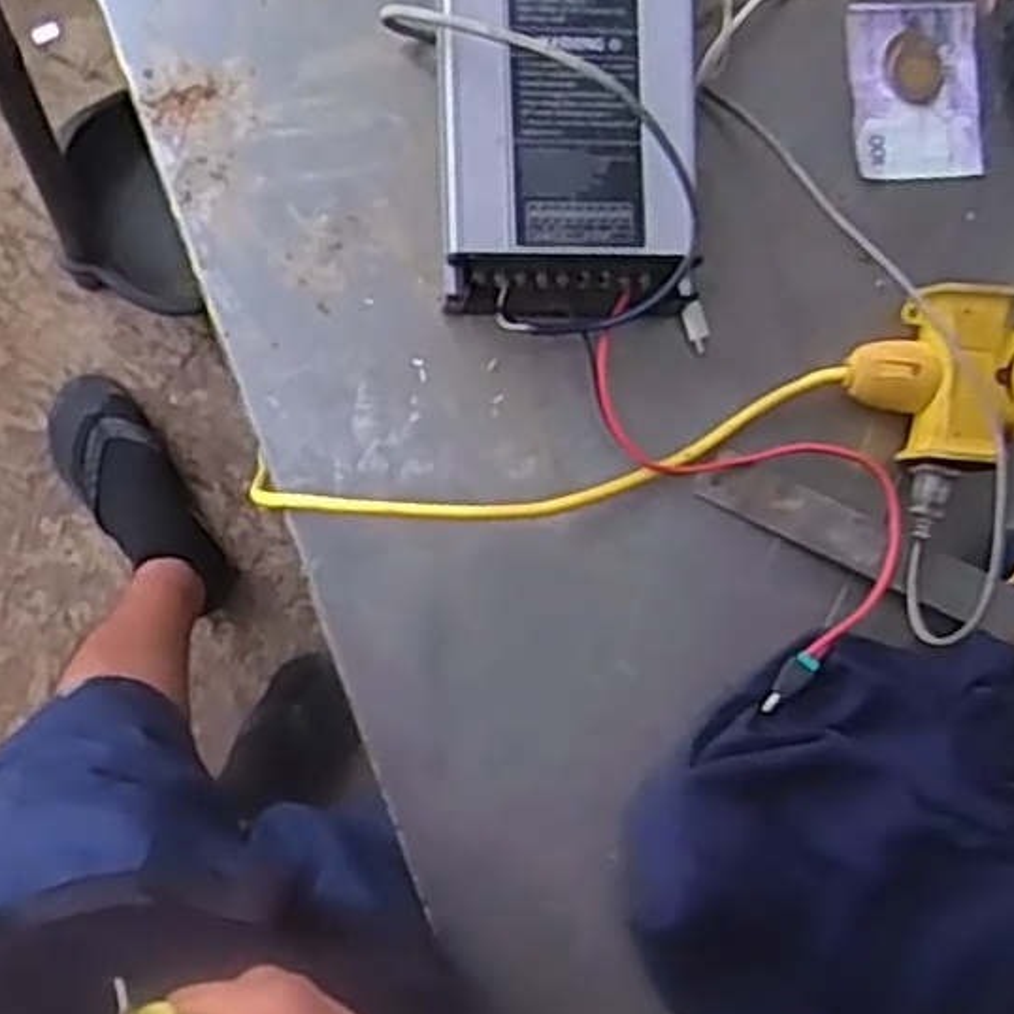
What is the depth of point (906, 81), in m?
0.586
